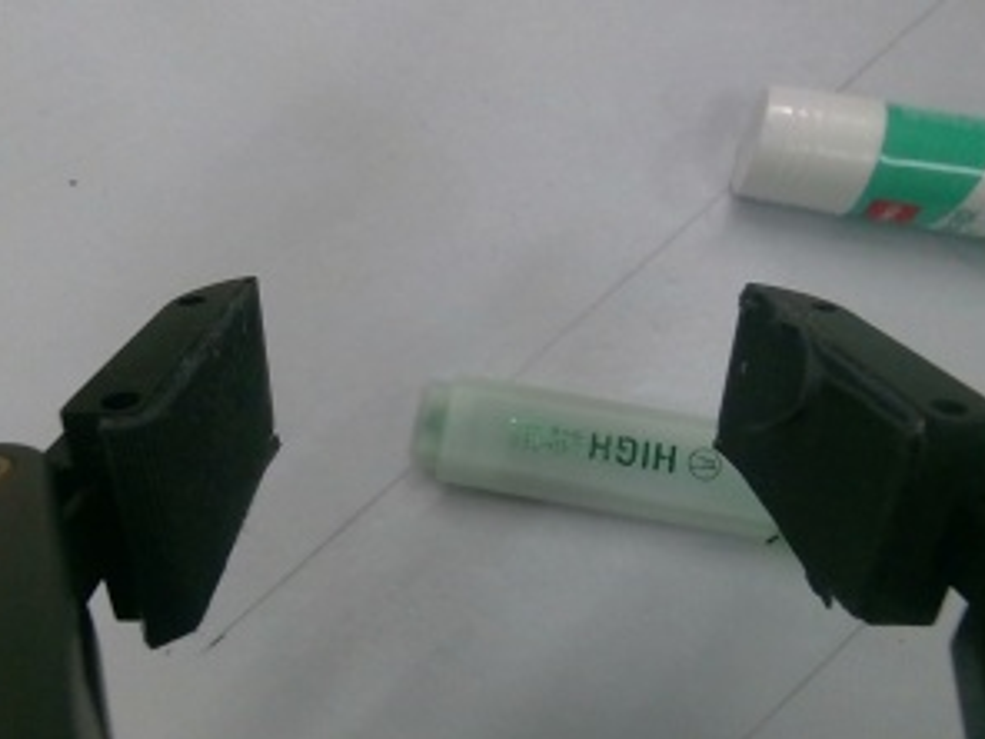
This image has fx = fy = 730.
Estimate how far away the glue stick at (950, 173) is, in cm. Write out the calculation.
Actual size ≈ 2.3 cm
Opposite edges: (941, 230), (960, 118)
Size in pixels = √((960 − 941)² + (230 − 118)²) = 114 px
Distance = focal length × actual size ÷ size in pixels = 730 × 2.3 ÷ 114 = 14.7 cm
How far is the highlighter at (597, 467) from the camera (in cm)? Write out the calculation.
Actual size ≈ 2.5 cm
Opposite edges: (590, 511), (610, 400)
Size in pixels = √((610 − 590)² + (511 − 400)²) = 113 px
Distance = focal length × actual size ÷ size in pixels = 730 × 2.5 ÷ 113 = 16.2 cm
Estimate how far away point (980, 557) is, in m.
0.075
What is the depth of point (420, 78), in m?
0.199
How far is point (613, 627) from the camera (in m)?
0.163
